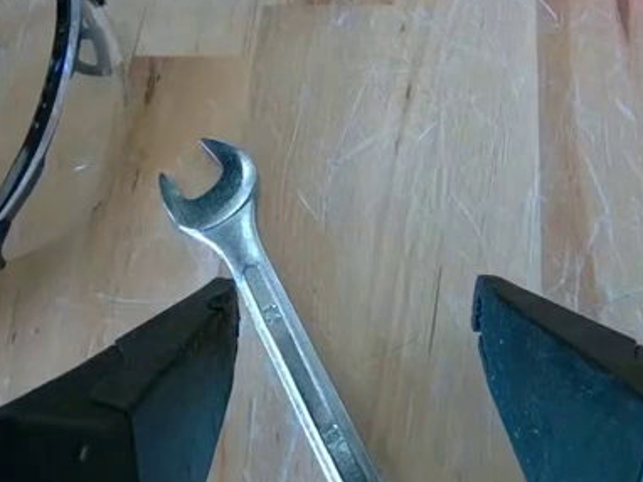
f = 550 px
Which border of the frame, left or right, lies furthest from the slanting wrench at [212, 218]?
right
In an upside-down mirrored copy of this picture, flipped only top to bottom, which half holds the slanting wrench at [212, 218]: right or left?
left
